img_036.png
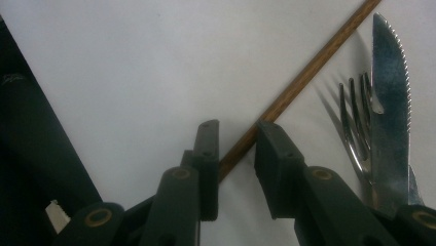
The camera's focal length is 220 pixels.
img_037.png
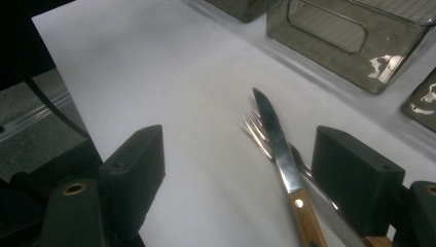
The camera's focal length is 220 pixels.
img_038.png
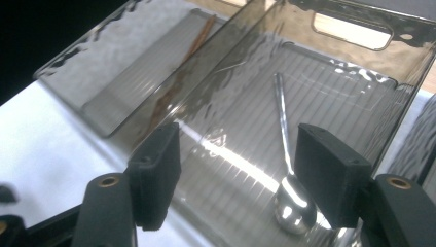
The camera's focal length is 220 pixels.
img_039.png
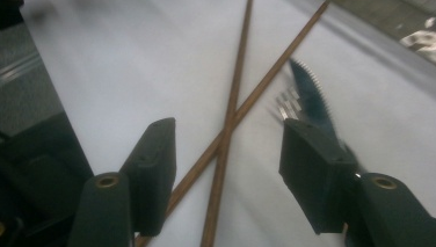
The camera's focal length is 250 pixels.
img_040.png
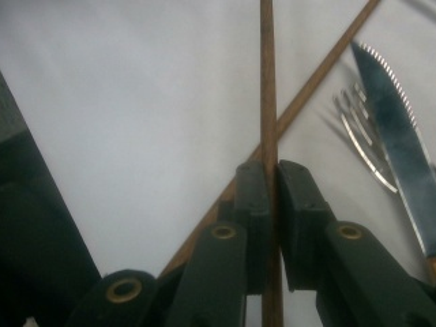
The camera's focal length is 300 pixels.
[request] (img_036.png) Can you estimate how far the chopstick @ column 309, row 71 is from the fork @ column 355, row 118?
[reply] About 3.4 centimetres apart.
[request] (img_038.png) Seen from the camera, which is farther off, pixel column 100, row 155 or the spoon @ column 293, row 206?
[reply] Pixel column 100, row 155 is the more distant one.
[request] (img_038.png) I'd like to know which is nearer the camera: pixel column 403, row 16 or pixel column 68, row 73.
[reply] Pixel column 403, row 16, by the look of it.
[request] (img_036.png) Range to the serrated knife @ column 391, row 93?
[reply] Roughly 10.1 centimetres from the viewpoint.
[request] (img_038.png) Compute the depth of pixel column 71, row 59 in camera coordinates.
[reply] It's 27.9 centimetres away.
